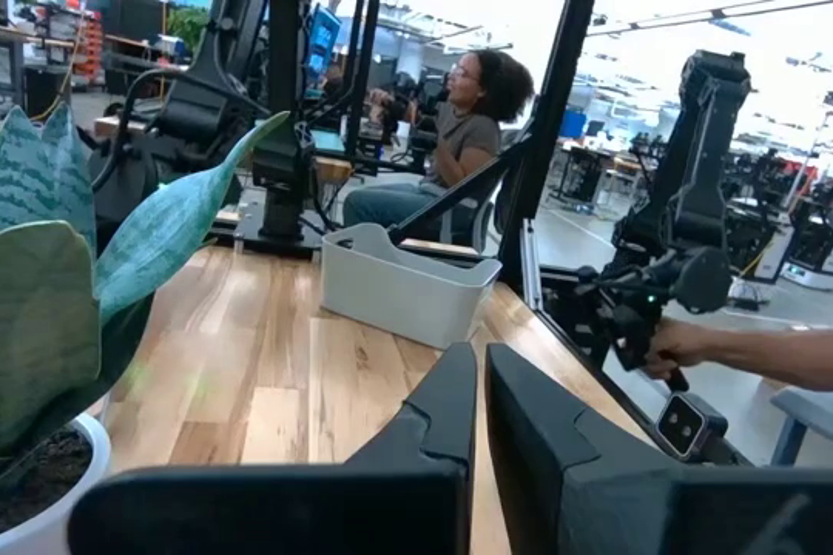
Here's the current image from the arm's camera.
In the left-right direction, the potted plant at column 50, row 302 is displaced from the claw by 6.3 in left.
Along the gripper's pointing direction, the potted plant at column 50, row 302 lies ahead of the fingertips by 2.9 in.
